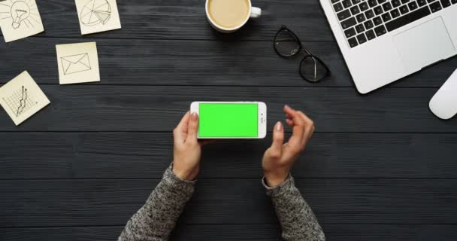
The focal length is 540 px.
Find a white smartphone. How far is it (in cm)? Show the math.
Location: (231, 120)
Endpoints: (190, 111), (266, 121)
Span in the image = √((266 − 190)² + (121 − 111)²) = 77 px
Physical span ≈ 13.4 cm
Distance = focal length × physical span / span in the image = 540 × 13.4 / 77 = 94.0 cm
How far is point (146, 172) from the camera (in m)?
0.991
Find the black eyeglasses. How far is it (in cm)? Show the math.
Location: (293, 49)
Endpoints: (276, 33), (323, 78)
Span in the image = √((323 − 276)² + (78 − 33)²) = 65 px
Physical span ≈ 12.1 cm
Distance = focal length × physical span / span in the image = 540 × 12.1 / 65 = 100.5 cm
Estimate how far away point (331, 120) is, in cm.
100.0
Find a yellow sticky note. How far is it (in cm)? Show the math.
Location: (77, 62)
Endpoints: (57, 56), (98, 69)
Span in the image = √((98 − 57)² + (69 − 56)²) = 43 px
Physical span ≈ 7.9 cm
Distance = focal length × physical span / span in the image = 540 × 7.9 / 43 = 99.2 cm
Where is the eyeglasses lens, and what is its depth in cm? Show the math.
Location: (286, 44)
Endpoints: (278, 32), (295, 54)
Span in the image = √((295 − 278)² + (54 − 32)²) = 28 px
Physical span ≈ 5.1 cm
Distance = focal length × physical span / span in the image = 540 × 5.1 / 28 = 98.4 cm
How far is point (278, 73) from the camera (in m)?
0.999
